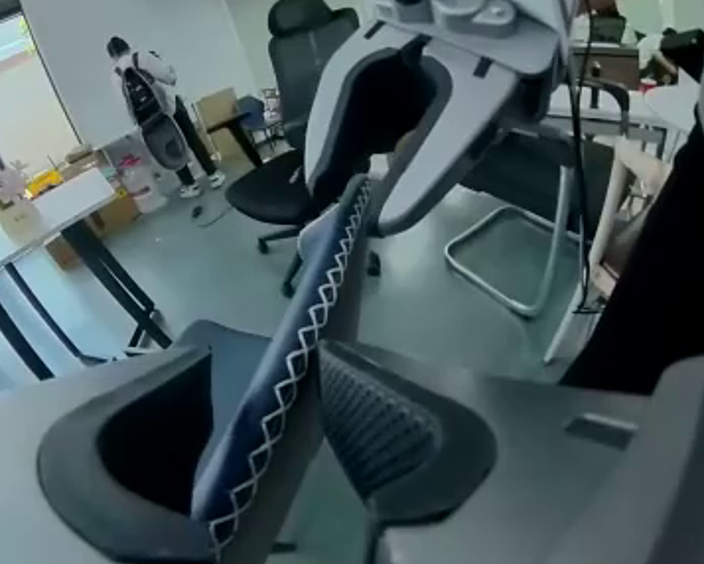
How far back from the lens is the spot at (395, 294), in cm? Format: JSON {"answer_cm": 119.6}
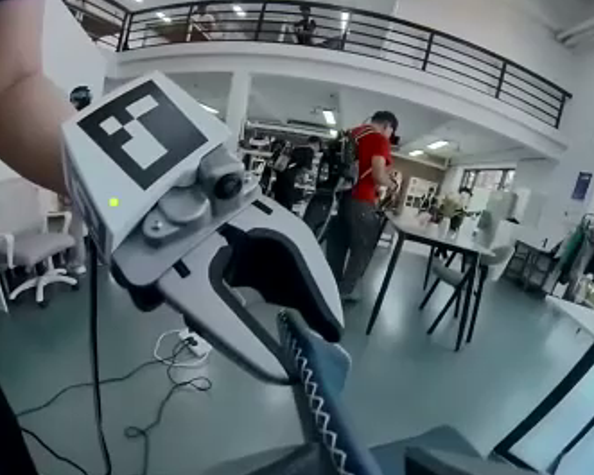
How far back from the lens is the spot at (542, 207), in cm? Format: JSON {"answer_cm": 345.3}
